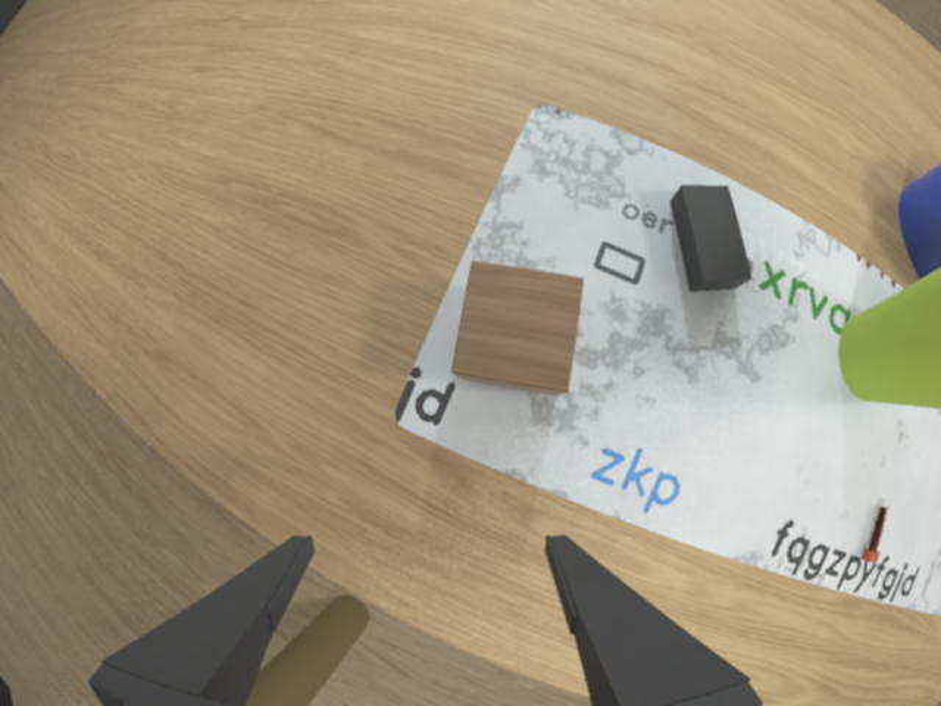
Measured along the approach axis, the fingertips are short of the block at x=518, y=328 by 2.9 inches.
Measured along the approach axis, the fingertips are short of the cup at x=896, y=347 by 1.7 inches.
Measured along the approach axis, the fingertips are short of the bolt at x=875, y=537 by 2.1 inches.
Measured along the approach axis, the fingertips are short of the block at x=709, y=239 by 4.0 inches.
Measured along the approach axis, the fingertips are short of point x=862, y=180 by 4.8 inches.
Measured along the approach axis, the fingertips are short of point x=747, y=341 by 4.1 inches.
